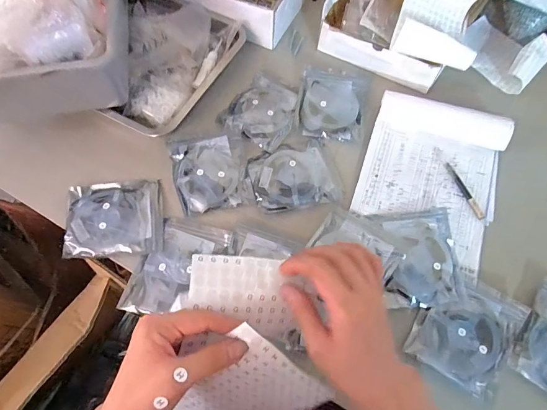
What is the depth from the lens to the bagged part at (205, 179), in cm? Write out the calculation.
Edges: (203, 138), (217, 209)
Real size parallel to the image plane ≈ 12.0 cm
Size in pixels = √((217 - 203)² + (209 - 138)²) = 72 px
Focal length ≈ 360 px
Distance from the camera = focal length · real size / size in pixels = 360 · 12.0 / 72 = 60.0 cm
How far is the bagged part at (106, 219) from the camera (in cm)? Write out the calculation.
Edges: (66, 220), (163, 219)
Real size parallel to the image plane ≈ 15.1 cm
Size in pixels = √((163 - 66)² + (220 - 219)²) = 97 px
Distance from the camera = focal length · real size / size in pixels = 360 · 15.1 / 97 = 56.0 cm
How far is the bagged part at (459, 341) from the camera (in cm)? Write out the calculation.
Edges: (489, 287), (444, 376)
Real size parallel to the image plane ≈ 14.0 cm
Size in pixels = √((489 - 444)² + (376 - 287)²) = 100 px
Distance from the camera = focal length · real size / size in pixels = 360 · 14.0 / 100 = 50.4 cm
